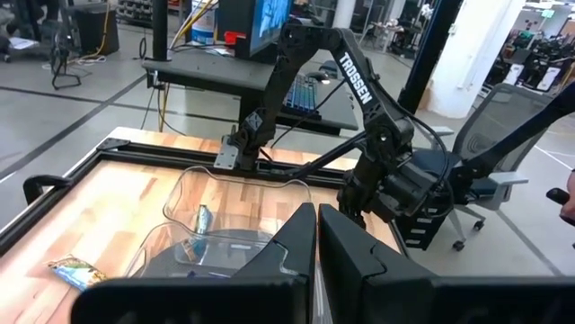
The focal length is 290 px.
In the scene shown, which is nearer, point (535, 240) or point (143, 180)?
point (143, 180)

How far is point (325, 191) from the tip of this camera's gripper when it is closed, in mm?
674

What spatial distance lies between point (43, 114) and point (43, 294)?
106.44 inches

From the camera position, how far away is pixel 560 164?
11.100ft

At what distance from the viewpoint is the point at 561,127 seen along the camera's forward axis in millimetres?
4674

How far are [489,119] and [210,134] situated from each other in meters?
2.19

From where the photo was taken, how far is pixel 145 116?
270.7 centimetres

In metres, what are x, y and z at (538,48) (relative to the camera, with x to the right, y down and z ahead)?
(3.525, -1.651, 4.084)

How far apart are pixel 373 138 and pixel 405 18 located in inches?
208.50

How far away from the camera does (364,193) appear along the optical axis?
1.749 ft

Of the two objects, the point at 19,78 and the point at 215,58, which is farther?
the point at 19,78

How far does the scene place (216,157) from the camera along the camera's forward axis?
2.629ft

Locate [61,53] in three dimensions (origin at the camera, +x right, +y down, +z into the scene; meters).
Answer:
(-2.419, -1.175, 3.046)

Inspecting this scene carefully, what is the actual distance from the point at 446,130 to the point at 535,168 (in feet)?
6.03

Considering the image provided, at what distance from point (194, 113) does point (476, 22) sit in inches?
132.13

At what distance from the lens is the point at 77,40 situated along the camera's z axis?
11.151ft

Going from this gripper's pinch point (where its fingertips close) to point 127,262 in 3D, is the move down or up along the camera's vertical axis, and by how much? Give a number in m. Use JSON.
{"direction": "down", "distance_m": 0.149}

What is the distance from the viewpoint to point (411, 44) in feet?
16.52

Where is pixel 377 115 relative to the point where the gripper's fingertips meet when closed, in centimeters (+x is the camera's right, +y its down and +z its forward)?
(13.2, -9.9, 36.3)

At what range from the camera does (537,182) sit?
2900 mm

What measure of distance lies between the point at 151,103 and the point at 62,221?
107.42 inches

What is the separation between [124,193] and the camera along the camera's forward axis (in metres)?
0.64

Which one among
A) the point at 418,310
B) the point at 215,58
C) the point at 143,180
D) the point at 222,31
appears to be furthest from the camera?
the point at 222,31

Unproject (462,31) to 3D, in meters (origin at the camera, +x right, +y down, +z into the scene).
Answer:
(2.064, -1.600, 3.453)

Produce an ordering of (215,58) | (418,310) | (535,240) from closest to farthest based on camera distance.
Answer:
(418,310)
(215,58)
(535,240)

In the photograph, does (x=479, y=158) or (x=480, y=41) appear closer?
(x=479, y=158)

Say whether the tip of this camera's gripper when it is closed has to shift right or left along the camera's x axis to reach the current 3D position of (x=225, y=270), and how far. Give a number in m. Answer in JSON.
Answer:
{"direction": "left", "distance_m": 0.125}
